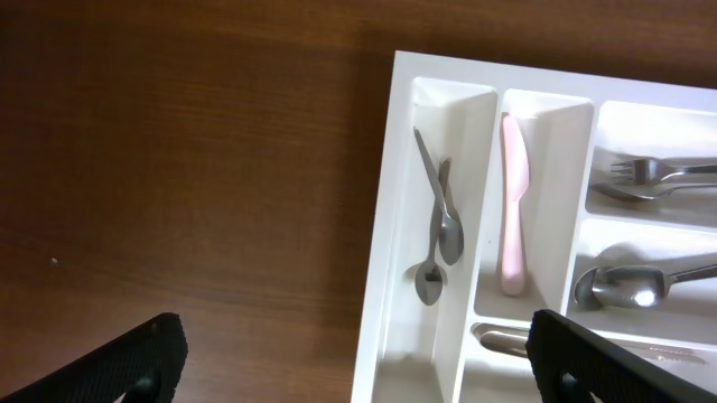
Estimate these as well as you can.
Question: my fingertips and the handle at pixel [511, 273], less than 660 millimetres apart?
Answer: Yes

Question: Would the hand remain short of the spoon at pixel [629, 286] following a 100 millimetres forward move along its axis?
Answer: Yes

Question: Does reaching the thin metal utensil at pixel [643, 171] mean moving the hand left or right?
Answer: Right

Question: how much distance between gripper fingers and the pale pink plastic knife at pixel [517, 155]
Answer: 308 millimetres

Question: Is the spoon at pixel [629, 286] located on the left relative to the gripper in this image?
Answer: No

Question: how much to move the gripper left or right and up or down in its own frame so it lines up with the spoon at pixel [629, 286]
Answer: 260 millimetres right / 153 millimetres down

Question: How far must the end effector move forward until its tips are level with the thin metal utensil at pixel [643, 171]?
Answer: 250 millimetres

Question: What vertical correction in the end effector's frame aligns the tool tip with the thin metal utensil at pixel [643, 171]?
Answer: 52 millimetres down

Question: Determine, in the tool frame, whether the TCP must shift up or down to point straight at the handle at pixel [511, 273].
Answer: Down

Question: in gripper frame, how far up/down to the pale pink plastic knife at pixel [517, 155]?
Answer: 41 millimetres down

